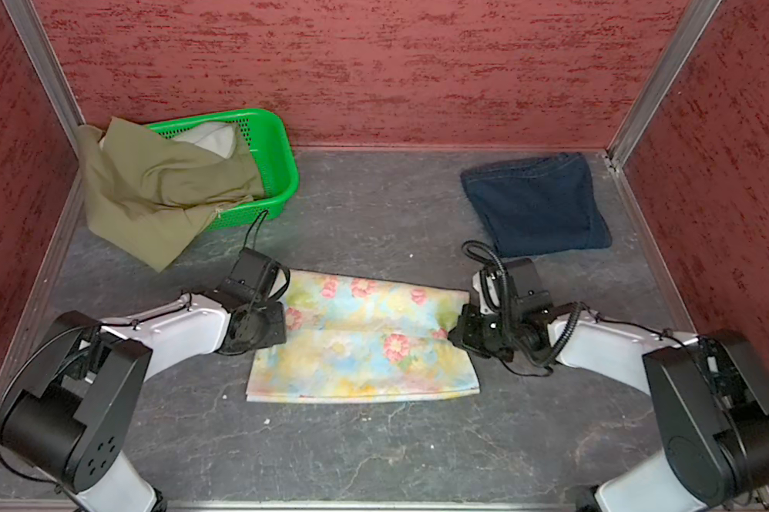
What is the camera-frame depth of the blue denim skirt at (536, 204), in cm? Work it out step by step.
Edges: (478, 211), (593, 197)
Real size ≈ 22.1 cm
Apparent size = sqrt((593 - 478)^2 + (211 - 197)^2) = 116 px
Focal length ≈ 560 px
Depth = focal length * real size / apparent size = 560 * 22.1 / 116 = 106.7 cm
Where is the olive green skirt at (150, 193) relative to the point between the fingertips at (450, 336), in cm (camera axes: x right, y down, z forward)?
-57.3, -24.8, 18.7
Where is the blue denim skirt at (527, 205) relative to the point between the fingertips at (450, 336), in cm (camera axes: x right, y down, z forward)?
19.2, -22.5, 17.0
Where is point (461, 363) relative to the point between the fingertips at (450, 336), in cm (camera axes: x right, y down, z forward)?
0.5, 2.9, -6.1
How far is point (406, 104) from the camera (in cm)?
118.0
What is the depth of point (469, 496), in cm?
80.1
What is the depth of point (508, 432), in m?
0.859
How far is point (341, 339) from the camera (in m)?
0.939
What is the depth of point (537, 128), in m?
1.230
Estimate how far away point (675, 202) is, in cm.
108.8
